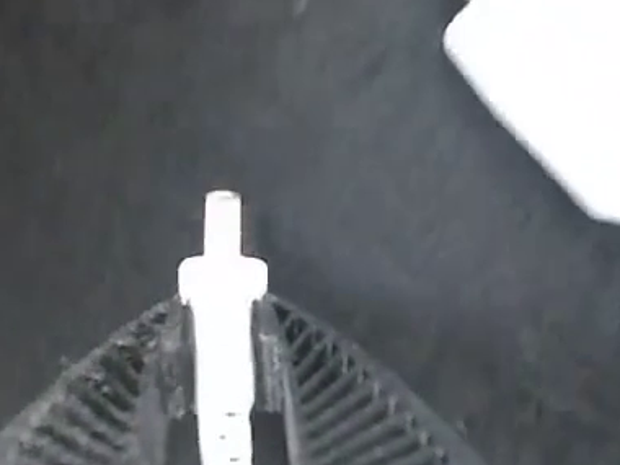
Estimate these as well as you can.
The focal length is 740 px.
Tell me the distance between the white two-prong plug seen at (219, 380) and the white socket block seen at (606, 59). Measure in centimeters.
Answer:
8.0
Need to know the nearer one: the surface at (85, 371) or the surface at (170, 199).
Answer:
surface at (85, 371)
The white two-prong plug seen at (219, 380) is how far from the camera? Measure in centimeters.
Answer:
11.8
